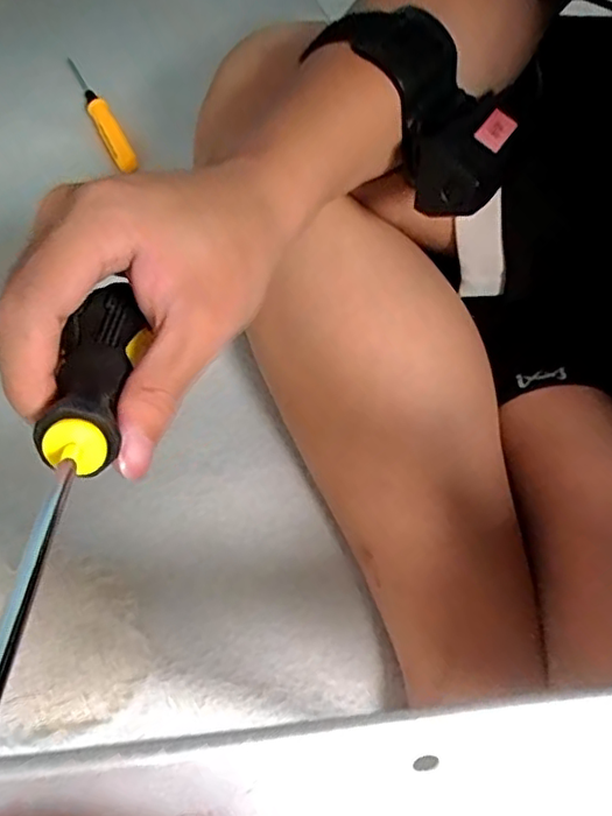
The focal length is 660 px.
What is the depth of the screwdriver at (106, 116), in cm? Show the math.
Edge pixels: (68, 58), (131, 172)
Real size across the line of sight ≈ 10.1 cm
Size in pixels = √((131 - 68)² + (172 - 58)²) = 130 px
Depth = focal length × real size / size in pixels = 660 × 10.1 / 130 = 51.3 cm
